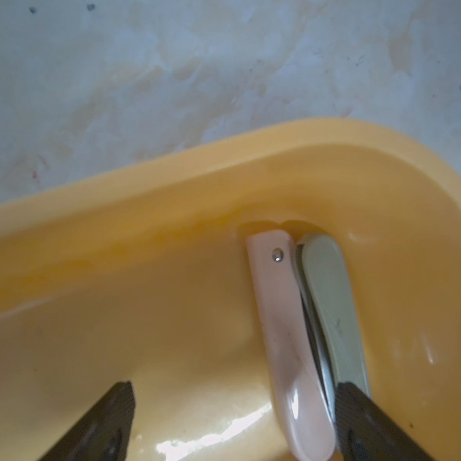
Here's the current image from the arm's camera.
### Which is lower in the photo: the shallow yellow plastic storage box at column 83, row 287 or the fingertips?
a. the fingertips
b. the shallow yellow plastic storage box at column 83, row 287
a

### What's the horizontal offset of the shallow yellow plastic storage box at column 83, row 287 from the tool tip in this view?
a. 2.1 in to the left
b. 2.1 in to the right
a

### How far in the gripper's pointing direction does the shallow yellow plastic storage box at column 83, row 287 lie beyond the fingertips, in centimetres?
1.7 cm

